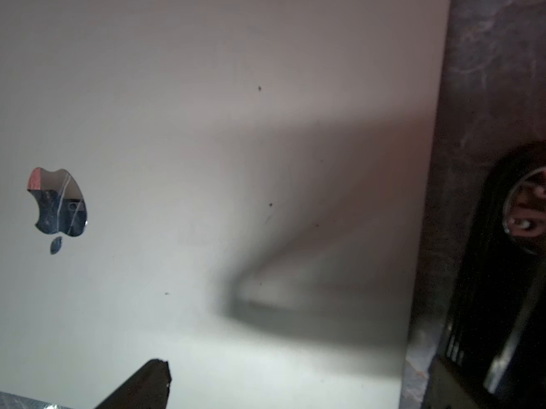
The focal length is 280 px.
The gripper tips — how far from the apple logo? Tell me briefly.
Looks like 13.4 centimetres.
